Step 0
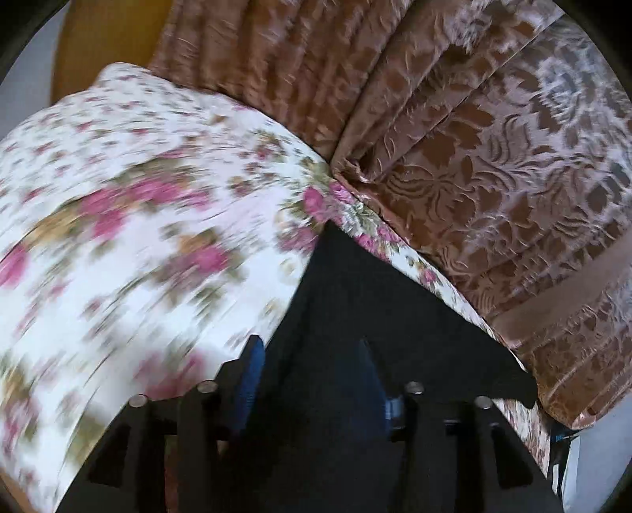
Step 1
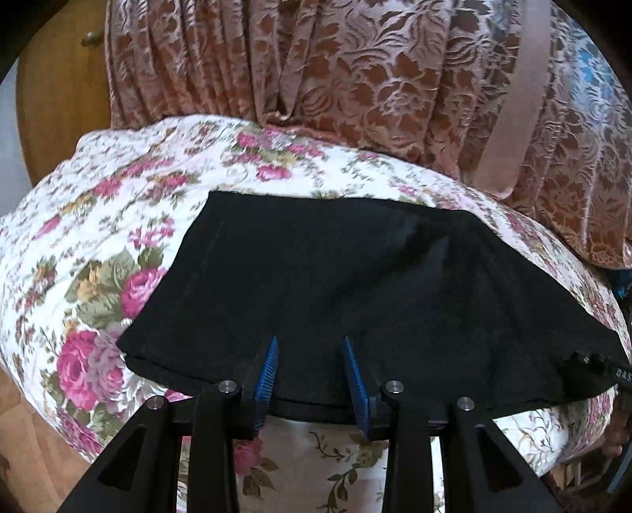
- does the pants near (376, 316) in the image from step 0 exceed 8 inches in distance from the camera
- Yes.
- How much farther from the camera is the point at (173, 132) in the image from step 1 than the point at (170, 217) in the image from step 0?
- 8.1 inches.
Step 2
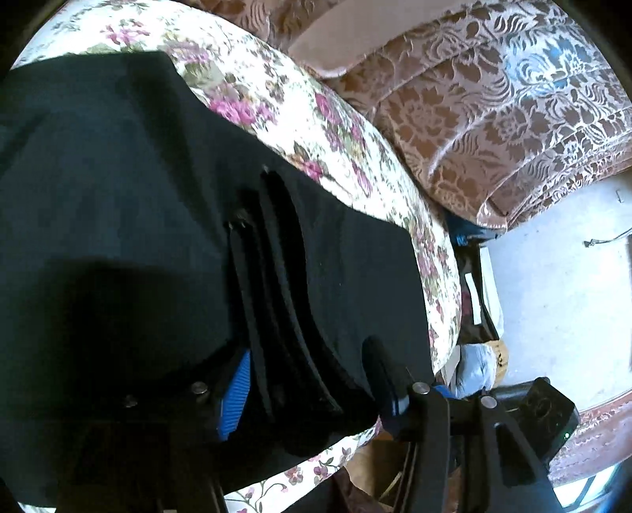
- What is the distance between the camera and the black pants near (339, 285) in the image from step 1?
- 7.1 inches.
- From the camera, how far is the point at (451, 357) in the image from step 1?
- 6.0 inches.
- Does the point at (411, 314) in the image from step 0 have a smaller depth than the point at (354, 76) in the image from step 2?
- Yes.
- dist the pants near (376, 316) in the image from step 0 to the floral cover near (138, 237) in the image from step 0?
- 10.4 inches.
